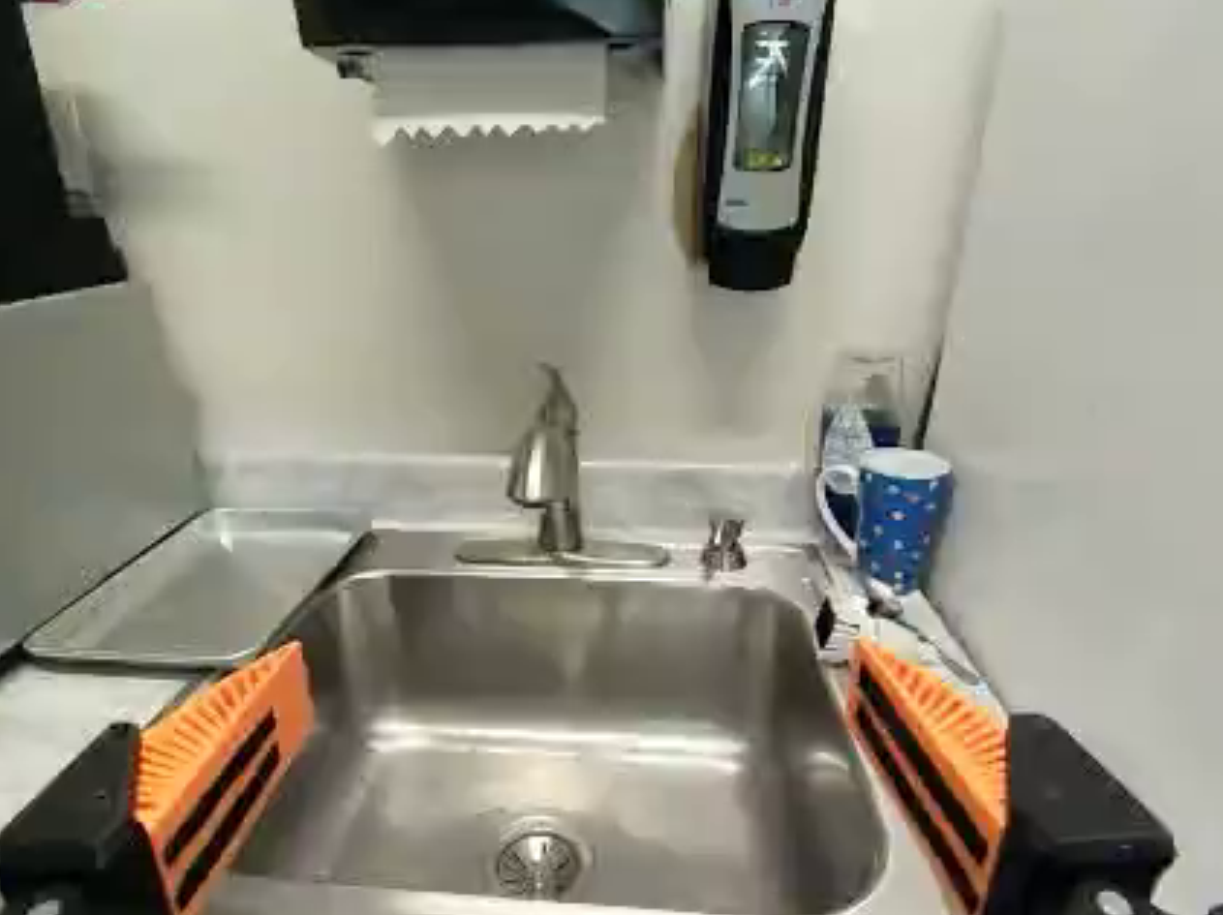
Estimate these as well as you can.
If a detector's box for the faucet landed squarely on the blue dotted cup, is the box displaced to the left or right of where it belongs? Format: JSON

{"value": "right"}

When the blue dotted cup and the faucet are slid together sideways, which edge of the faucet makes contact, left or right? Format: JSON

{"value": "right"}

